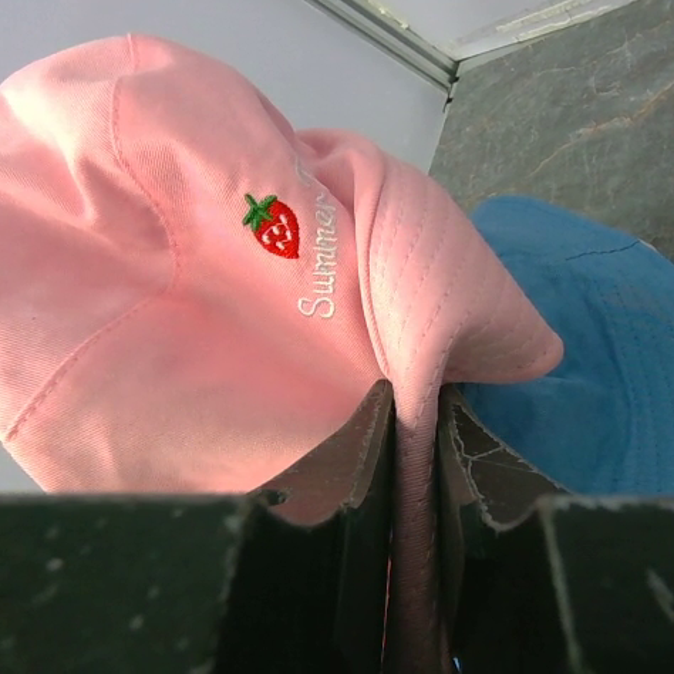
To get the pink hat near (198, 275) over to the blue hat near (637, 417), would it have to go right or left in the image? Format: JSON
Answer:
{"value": "right"}
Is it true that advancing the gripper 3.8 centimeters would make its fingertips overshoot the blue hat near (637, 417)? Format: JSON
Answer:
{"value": true}
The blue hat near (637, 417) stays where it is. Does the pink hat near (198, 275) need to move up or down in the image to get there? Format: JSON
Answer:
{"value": "down"}
